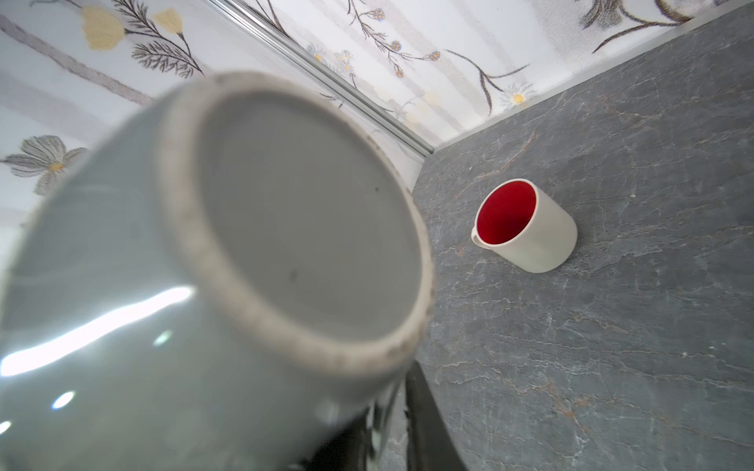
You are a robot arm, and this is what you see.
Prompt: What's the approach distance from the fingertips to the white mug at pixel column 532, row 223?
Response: Approximately 0.184 m

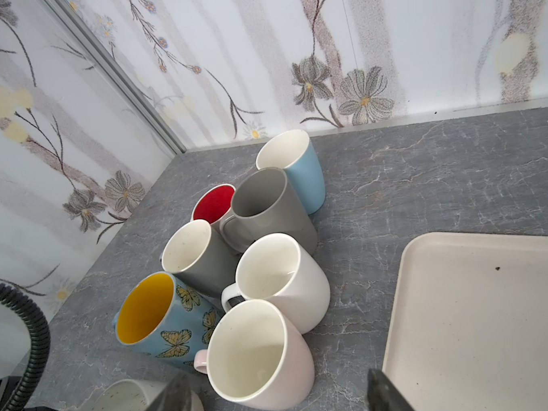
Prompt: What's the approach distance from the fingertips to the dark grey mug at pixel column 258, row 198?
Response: Approximately 0.295 m

